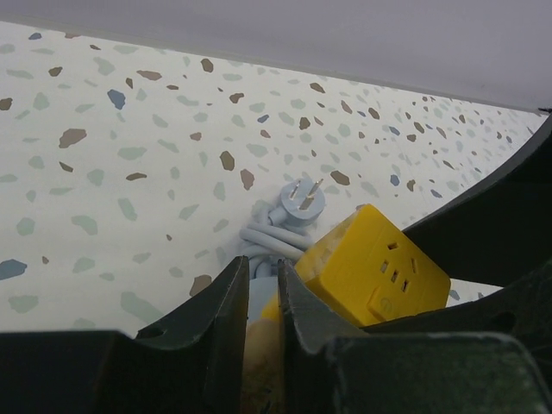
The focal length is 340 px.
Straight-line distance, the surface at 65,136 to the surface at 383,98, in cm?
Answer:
Somewhere around 36 centimetres.
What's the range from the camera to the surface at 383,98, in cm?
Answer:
44 centimetres or so.
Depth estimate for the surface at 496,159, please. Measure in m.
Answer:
I'd estimate 0.47 metres.
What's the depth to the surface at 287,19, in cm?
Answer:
Its depth is about 37 centimetres.
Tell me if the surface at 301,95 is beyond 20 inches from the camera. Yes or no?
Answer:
no
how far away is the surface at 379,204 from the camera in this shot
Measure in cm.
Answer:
Its depth is about 33 centimetres.
